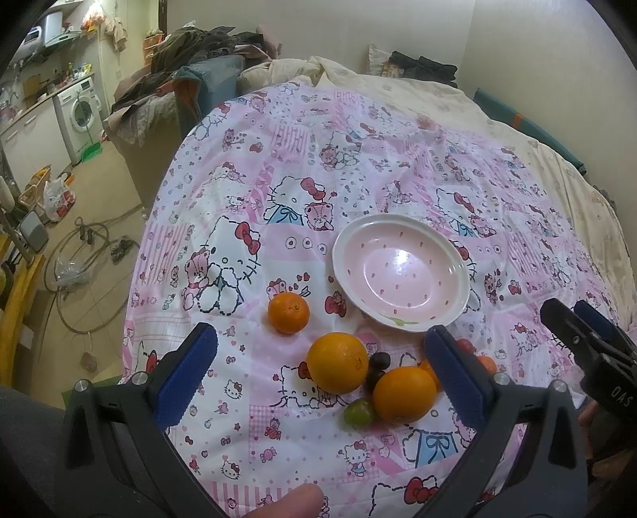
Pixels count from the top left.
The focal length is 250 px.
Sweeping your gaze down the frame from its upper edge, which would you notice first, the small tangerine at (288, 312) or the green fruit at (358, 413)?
the small tangerine

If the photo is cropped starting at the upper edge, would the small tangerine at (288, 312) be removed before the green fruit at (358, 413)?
yes

